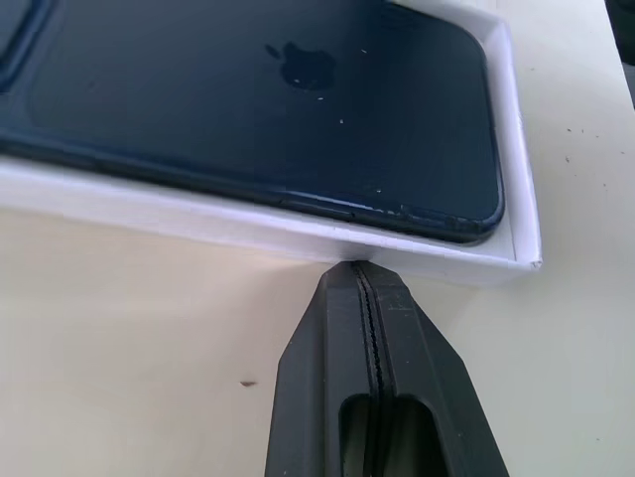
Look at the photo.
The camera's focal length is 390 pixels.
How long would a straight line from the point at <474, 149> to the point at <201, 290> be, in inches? 3.1 in
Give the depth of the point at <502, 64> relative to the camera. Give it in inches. 5.2 in
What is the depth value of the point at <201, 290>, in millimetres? 92 mm
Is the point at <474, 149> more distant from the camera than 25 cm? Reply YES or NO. NO
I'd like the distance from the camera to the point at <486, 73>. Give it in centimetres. 12.5 cm
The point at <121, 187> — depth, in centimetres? 8.0 cm
